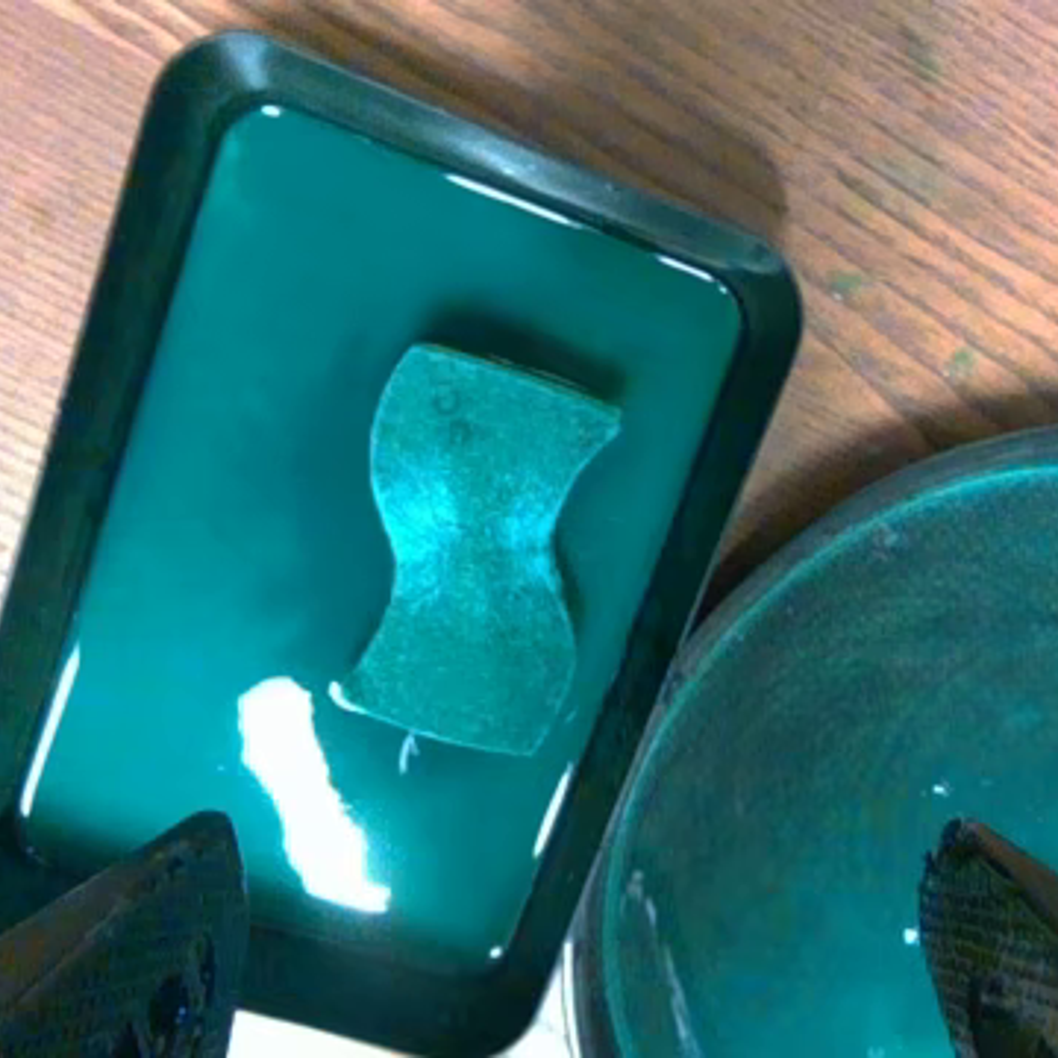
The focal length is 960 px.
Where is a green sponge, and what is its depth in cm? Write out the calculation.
Position in the image: (492, 430)
Endpoints: (439, 738), (506, 365)
Size in pixels = √((506 − 439)² + (738 − 365)²) = 379 px
Actual size ≈ 11.6 cm
Distance = focal length × actual size / size in pixels = 960 × 11.6 / 379 = 29.4 cm
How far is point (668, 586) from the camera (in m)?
0.314
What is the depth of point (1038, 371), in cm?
32.9
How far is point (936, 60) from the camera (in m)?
0.308
